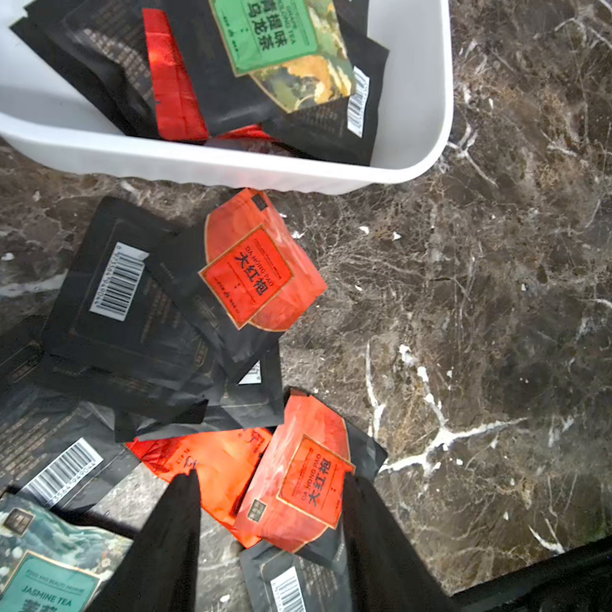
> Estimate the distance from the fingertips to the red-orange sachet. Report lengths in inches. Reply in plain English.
Approximately 4.9 inches.
